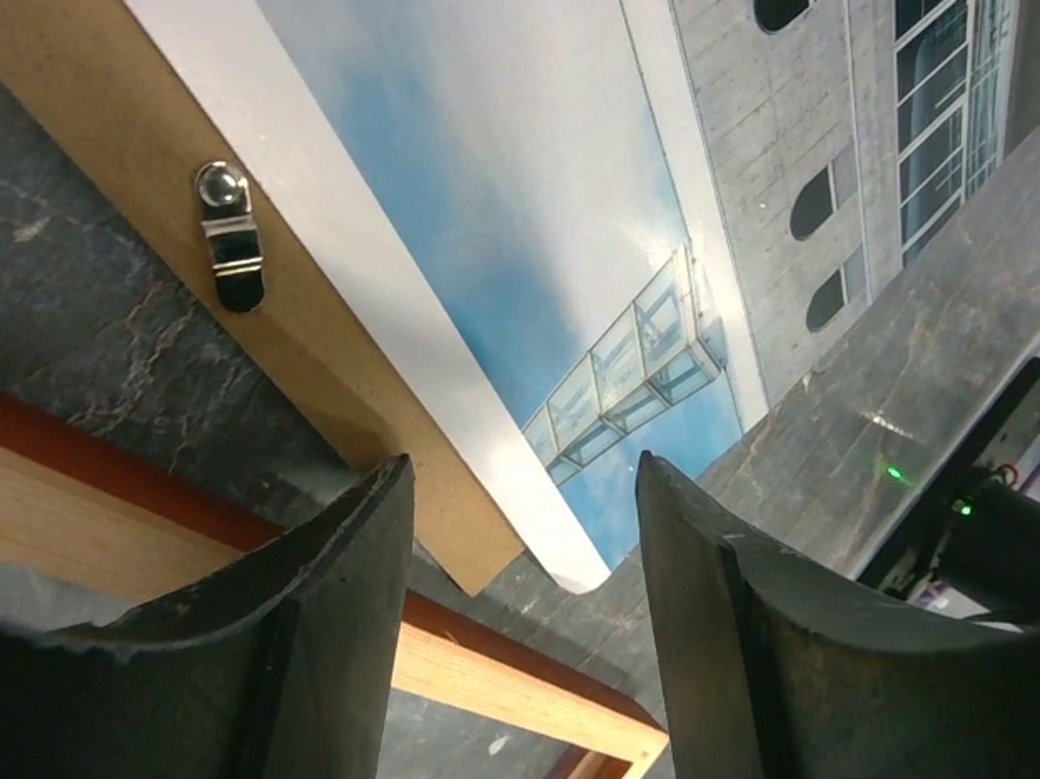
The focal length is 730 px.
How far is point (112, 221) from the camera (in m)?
0.103
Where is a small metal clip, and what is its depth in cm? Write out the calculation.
Location: (219, 182)
Edge pixels: (216, 162), (247, 311)
Size in the image = √((247 - 216)² + (311 - 162)²) = 152 px
Actual size ≈ 2.3 cm
Depth = focal length · actual size / size in the image = 730 · 2.3 / 152 = 11.0 cm
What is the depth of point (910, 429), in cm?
32.9
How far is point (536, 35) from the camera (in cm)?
12.8
